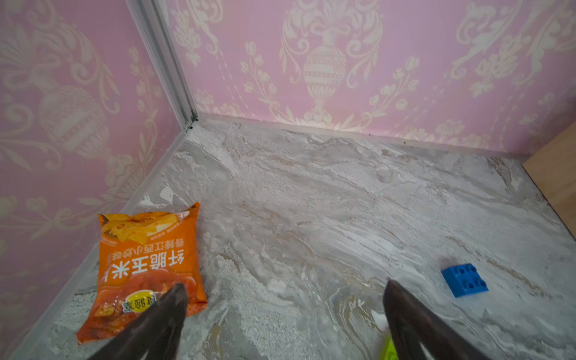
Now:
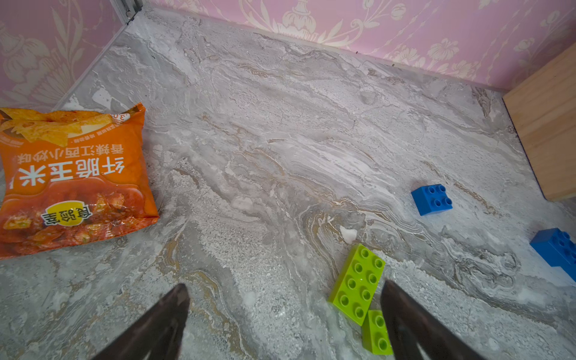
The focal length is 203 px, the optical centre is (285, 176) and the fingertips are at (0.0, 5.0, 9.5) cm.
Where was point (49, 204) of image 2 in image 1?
[129, 293]
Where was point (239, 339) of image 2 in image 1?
out of view
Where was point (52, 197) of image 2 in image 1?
[131, 287]
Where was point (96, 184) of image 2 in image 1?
[163, 274]
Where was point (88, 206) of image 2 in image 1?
[155, 294]
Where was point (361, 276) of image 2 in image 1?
out of view
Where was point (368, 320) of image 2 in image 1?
out of view
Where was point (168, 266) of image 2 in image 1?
[212, 352]
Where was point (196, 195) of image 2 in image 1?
[236, 279]
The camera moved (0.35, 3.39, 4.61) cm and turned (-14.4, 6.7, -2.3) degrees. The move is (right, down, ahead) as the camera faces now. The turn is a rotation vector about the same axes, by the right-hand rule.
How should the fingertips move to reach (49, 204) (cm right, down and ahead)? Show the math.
In image 1: (129, 293)
Lens distortion: small
With the camera's turn undone = (129, 293) rotated by (14.4, -6.7, 2.3) degrees = (103, 234)
Parallax in x = 103 - 49 = 54 px
Pixels from centre = 103 - 285 = -182 px
Depth = (focal length × move right - pixels from centre × move ahead) / parallax = (203 × 0.35 - (-182) × 4.61) / 54 = (71.05 - (-839.02)) / 54 = 910.07 / 54 = 16.9 cm
Right of the camera ≈ -19.8 cm
Down from the camera ≈ 2.2 cm
From the fingertips = (right, down, depth) - fingertips = (-19.8, 2.2, 16.9) - (0.0, 5.0, 9.5) = (-19.8, -2.8, 7.4) cm
If I closed now, would that point be between the fingertips? no
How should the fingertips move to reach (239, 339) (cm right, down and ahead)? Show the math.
In image 1: out of view, so can't triangulate
Estimated depth ≈ 18.5 cm
Right of the camera ≈ -4.3 cm
Down from the camera ≈ 14.0 cm
From the fingertips = (right, down, depth) - fingertips = (-4.3, 14.0, 18.5) - (0.0, 5.0, 9.5) = (-4.3, 9.0, 9.0) cm
If I closed now, would that point be between the fingertips? no
